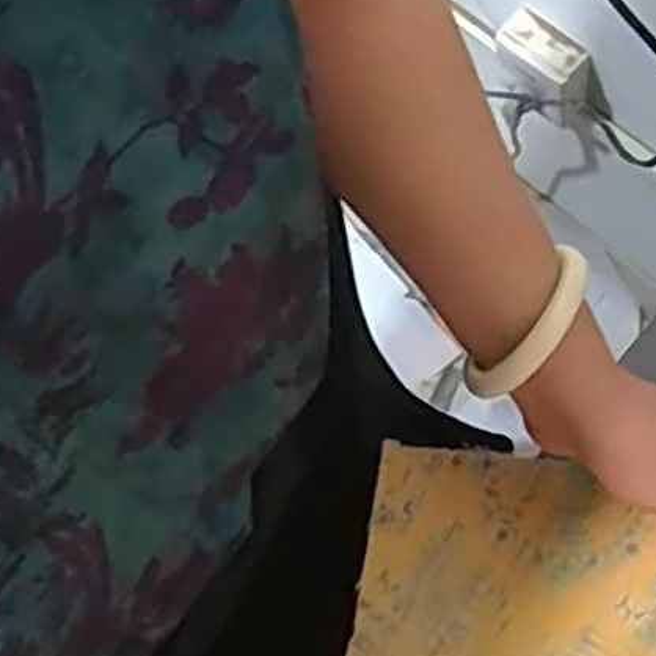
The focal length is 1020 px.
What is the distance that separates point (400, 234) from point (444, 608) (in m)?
0.210

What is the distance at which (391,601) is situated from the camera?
0.546 metres

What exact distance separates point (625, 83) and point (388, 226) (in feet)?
1.644

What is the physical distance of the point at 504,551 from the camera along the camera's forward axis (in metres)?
0.541

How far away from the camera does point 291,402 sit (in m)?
0.368

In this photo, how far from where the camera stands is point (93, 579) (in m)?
0.331

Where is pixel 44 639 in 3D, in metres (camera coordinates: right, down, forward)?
(-0.078, 0.087, 0.324)

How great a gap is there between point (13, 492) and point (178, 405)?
5.2 centimetres

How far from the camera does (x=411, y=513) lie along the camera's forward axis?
560mm

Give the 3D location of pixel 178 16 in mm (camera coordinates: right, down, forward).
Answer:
(-34, -72, 237)

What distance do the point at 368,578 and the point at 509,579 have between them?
0.242 ft

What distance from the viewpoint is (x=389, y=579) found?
550 mm

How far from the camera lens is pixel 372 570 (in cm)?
55.4

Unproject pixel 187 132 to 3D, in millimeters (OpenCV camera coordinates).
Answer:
(-33, -49, 256)

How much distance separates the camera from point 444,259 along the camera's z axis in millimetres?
435

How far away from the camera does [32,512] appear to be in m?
0.303
